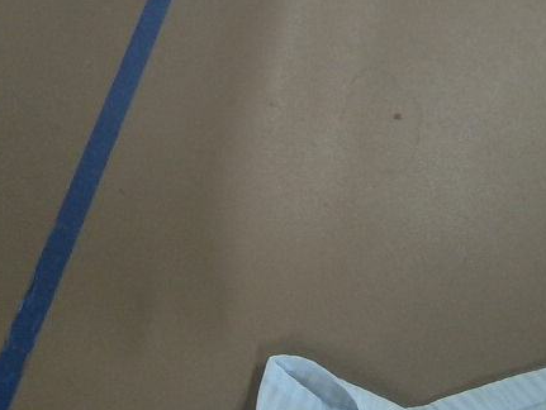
(1) Distance of point [342, 101] from camera < 14 centimetres? Answer yes or no.
Solution: No.
(2) please estimate depth for point [155, 12]
Solution: ~26 centimetres.
(3) Is point [195, 208] nearer the camera than point [460, 6] is? Answer yes or no.
Solution: Yes.
(4) Could you work out the distance between point [430, 130] and point [322, 177]?
Solution: ~6 centimetres.
